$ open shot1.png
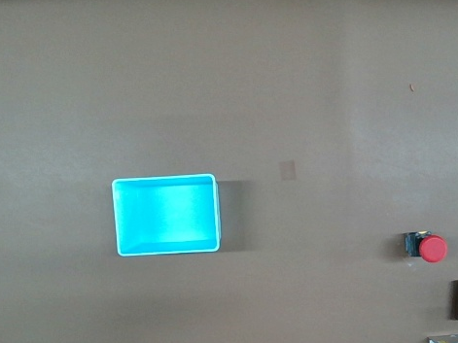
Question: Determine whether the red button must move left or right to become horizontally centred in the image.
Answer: left

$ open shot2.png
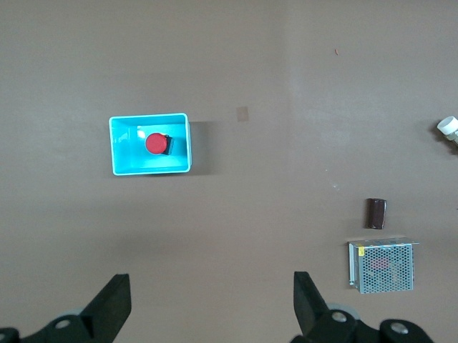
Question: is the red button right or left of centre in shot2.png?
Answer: left

